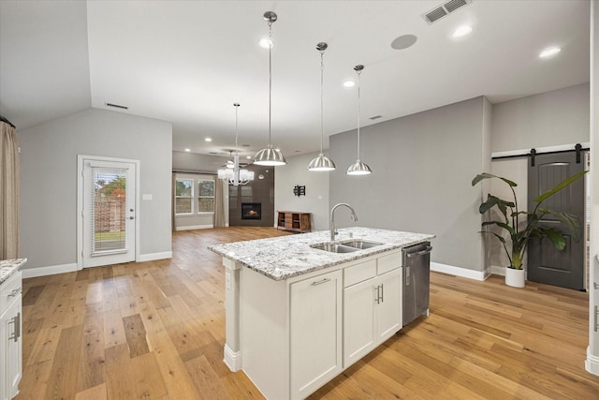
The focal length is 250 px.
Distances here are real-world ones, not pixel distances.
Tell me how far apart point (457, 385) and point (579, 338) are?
1.69 metres

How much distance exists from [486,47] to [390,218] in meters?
3.25

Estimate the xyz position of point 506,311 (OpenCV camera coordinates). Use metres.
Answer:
(2.53, 1.36, 3.02)

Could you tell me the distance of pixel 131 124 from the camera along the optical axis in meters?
4.93

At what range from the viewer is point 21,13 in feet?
6.25

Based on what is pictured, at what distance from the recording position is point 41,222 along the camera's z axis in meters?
4.16

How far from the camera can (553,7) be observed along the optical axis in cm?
213

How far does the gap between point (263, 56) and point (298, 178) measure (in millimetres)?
6876

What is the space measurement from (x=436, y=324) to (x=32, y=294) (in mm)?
5258

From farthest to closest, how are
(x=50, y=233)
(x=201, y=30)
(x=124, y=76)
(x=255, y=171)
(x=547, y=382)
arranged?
(x=255, y=171)
(x=50, y=233)
(x=124, y=76)
(x=201, y=30)
(x=547, y=382)

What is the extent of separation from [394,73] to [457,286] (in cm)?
327

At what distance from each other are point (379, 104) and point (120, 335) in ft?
15.7

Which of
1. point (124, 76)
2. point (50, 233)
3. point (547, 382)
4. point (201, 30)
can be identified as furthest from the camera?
point (50, 233)

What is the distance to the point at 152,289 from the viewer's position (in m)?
3.67

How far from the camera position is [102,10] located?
2.12 metres

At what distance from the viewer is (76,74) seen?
312 centimetres

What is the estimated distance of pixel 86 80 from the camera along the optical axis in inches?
133

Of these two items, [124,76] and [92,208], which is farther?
[92,208]

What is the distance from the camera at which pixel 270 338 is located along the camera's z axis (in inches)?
66.5

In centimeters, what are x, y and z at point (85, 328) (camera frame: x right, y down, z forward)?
(-226, 136, 262)

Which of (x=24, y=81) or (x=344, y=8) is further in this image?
(x=24, y=81)

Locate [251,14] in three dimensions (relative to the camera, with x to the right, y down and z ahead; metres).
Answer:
(-0.42, -1.63, 2.18)

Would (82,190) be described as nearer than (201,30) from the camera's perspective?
No
